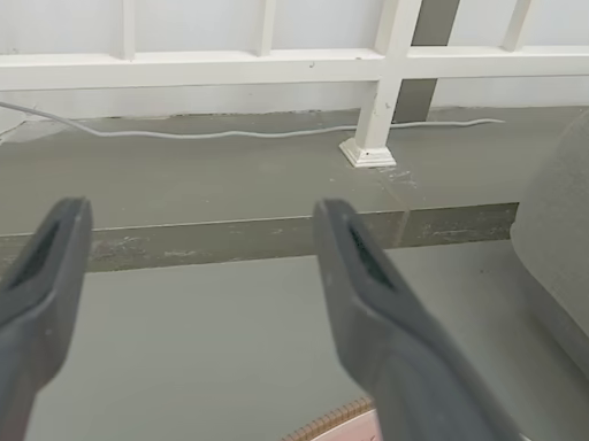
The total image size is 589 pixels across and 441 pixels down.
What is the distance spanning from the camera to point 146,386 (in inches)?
25.25

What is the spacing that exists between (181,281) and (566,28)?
2.614 ft

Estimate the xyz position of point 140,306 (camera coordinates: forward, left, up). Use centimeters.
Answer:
(73.5, 20.2, -11.4)

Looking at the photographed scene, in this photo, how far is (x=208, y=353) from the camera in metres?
0.69

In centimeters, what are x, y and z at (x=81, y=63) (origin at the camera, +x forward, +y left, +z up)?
(72.0, 28.6, 21.4)

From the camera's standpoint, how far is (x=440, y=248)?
3.049 ft

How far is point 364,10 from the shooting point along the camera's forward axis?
42.43 inches

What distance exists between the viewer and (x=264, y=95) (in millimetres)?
1073

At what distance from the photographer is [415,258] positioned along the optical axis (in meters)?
0.90

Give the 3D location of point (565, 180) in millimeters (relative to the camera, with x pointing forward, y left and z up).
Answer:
(688, -294, 46)

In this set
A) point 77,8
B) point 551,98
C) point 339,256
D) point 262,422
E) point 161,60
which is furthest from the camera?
point 551,98

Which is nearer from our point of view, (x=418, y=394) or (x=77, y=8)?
(x=418, y=394)

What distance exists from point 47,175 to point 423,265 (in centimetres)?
58.1

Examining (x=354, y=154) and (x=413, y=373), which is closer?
(x=413, y=373)

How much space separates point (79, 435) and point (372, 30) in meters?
0.87

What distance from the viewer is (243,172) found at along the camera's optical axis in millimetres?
895

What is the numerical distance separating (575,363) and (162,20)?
80.0 cm

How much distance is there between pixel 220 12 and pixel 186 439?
0.72m

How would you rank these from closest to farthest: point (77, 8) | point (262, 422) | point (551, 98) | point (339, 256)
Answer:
point (339, 256) → point (262, 422) → point (77, 8) → point (551, 98)

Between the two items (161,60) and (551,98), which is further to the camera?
(551,98)

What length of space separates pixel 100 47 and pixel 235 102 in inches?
10.82

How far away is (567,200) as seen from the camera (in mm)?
683

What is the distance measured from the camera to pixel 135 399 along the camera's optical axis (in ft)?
2.06
